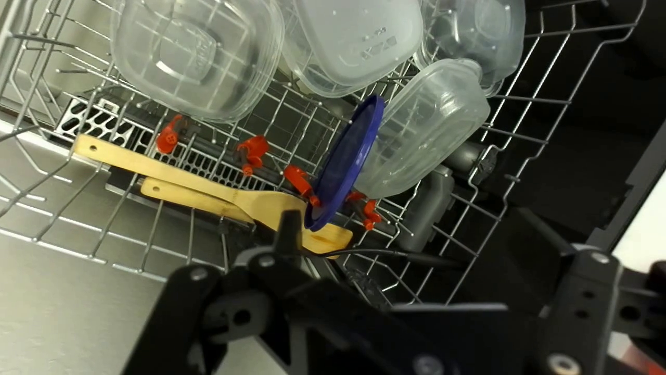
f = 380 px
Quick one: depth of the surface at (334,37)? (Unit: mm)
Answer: Around 422 mm.
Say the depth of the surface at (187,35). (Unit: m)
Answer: Around 0.411 m.
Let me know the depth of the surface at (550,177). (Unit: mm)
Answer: Around 466 mm.
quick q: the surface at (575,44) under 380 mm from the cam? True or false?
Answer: False.
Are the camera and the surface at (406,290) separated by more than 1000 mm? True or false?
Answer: False.
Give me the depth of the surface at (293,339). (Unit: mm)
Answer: Around 97 mm.
